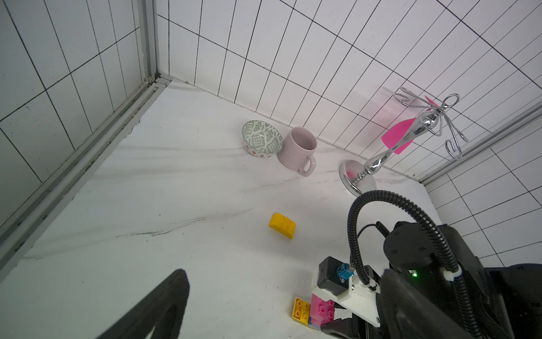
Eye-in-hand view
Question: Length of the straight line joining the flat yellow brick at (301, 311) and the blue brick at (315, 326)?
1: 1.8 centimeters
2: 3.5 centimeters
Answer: 2

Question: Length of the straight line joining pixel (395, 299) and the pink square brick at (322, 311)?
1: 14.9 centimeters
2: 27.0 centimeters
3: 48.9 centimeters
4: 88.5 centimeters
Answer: 2

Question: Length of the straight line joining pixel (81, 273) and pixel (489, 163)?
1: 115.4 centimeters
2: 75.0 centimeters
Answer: 1

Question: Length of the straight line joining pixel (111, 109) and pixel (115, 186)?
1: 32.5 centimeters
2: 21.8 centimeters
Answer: 2

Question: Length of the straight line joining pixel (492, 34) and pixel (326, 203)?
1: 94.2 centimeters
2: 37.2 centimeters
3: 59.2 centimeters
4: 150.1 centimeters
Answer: 3

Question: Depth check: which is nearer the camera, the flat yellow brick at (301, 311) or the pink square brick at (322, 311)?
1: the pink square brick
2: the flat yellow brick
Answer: 1

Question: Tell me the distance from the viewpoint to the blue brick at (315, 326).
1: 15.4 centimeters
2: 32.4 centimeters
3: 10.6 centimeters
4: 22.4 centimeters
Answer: 2

